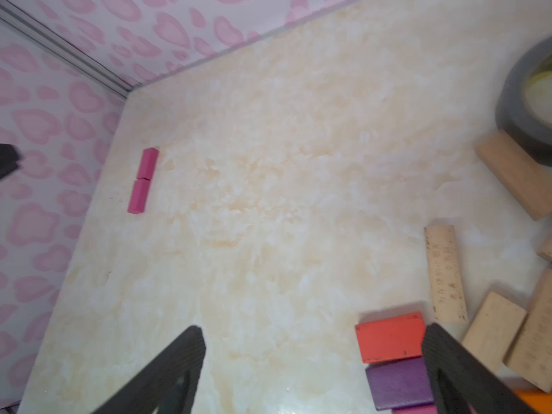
Which way, left or right, would I slide the gripper in a photo edit to move it away from the red block seen at column 390, row 338?
Answer:
Left.
In photo terms, if a rope tied to the wooden block seen at column 521, row 173 is pulled leftwards, does the wooden block seen at column 521, row 173 move toward the centre or away from the centre?
Answer:
Toward the centre.
Should a rope on the red block seen at column 390, row 338 be pulled leftwards to centre it in the frame?
Answer:
Yes.
